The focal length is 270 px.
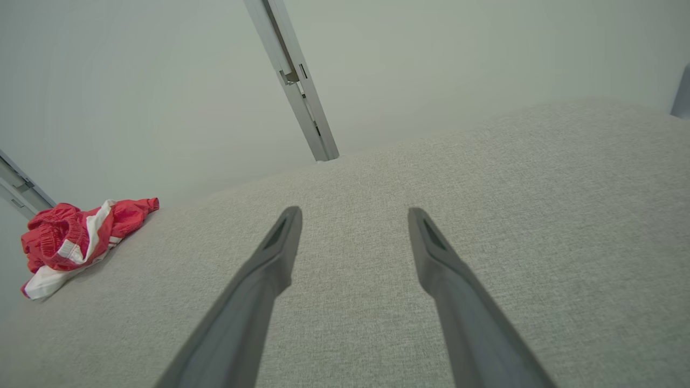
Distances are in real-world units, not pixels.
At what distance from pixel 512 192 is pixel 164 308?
15.17 inches

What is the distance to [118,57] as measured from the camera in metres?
0.65

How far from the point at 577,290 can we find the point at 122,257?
0.57 meters

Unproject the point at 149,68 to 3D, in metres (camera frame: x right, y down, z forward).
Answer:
(-0.505, -0.323, 0.668)

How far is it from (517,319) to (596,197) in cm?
14.4

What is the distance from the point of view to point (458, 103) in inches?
27.04

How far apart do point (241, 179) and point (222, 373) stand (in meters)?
0.85

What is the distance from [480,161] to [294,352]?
11.16 inches

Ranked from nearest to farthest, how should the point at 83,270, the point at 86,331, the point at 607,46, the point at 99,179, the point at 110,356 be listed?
the point at 110,356 < the point at 86,331 < the point at 83,270 < the point at 607,46 < the point at 99,179

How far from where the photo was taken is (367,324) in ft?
0.67

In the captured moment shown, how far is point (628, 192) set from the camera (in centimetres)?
22.0

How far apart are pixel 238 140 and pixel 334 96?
1.014 feet

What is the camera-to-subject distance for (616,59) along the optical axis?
1.988 ft

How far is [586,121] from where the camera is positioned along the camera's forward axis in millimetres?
329

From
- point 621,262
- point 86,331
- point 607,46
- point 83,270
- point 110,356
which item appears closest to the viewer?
point 621,262

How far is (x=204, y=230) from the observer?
0.39 m

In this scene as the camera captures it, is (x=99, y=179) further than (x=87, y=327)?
Yes

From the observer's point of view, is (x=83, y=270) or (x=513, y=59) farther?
(x=513, y=59)

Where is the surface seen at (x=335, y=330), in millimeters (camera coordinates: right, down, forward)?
(-7, 107, 207)

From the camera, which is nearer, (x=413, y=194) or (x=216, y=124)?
(x=413, y=194)

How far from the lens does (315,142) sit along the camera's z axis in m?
0.77

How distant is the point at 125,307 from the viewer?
310mm

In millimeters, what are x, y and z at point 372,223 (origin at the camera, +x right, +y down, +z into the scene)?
(29, 33, 284)
